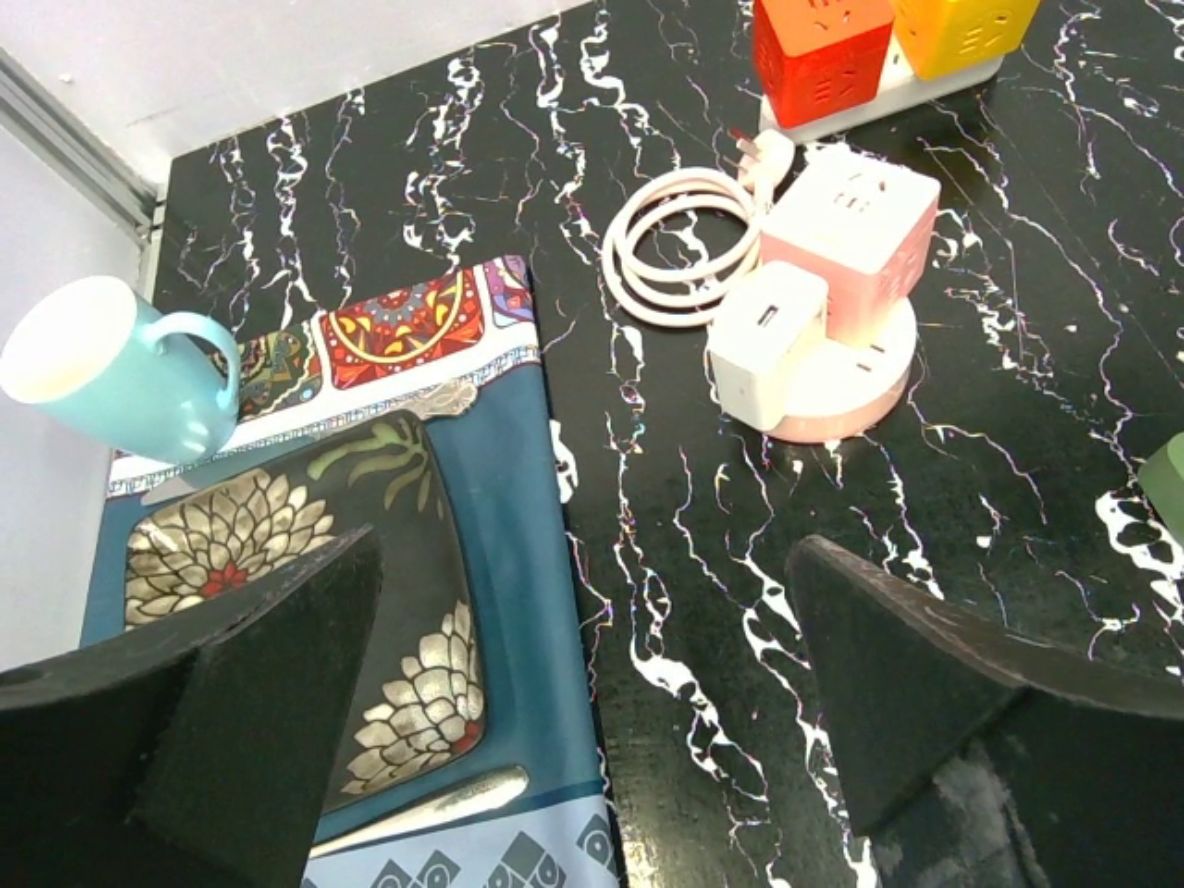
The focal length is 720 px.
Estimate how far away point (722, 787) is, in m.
0.310
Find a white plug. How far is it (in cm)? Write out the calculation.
Position in the image: (770, 322)
Edge pixels: (726, 411), (799, 269)
Apparent size = √((799 − 726)² + (411 − 269)²) = 160 px
Physical size ≈ 7.2 cm
Depth = focal length × physical size ÷ apparent size = 720 × 7.2 ÷ 160 = 32.4 cm
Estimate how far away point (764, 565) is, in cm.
34.7
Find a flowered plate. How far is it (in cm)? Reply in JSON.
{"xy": [417, 713], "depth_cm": 34.2}
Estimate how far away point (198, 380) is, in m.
0.427
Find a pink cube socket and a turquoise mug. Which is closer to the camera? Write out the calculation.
Pink cube socket: at (853, 222), depth ≈ 31.4 cm
Turquoise mug: at (100, 333), depth ≈ 40.6 cm
Comparison: 31.4 < 40.6
Closer: pink cube socket
